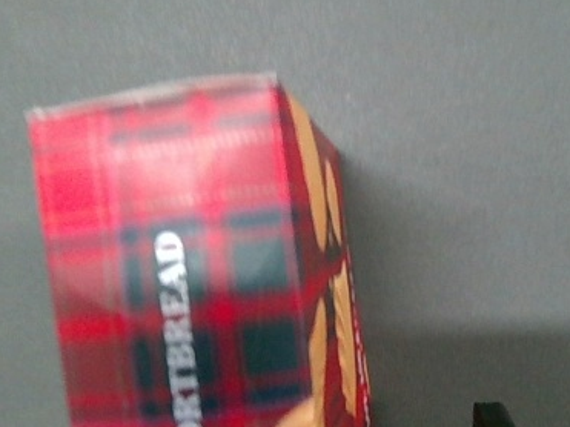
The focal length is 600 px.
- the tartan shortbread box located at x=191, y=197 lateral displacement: left 1.1 cm
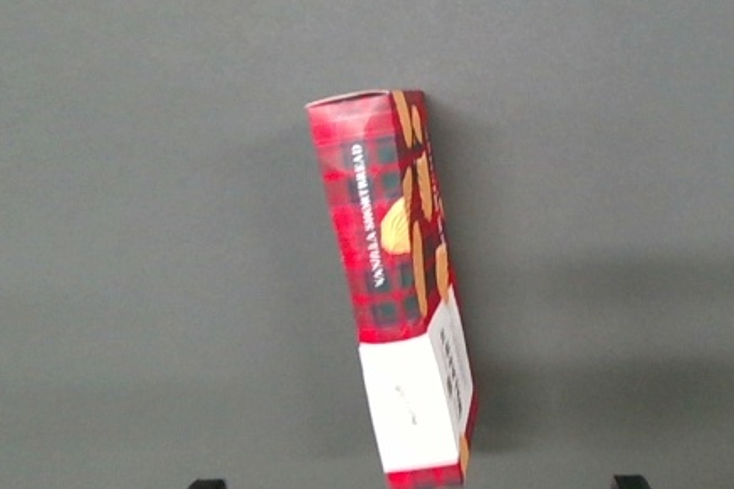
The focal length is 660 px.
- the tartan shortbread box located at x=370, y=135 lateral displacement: left 3.1 cm
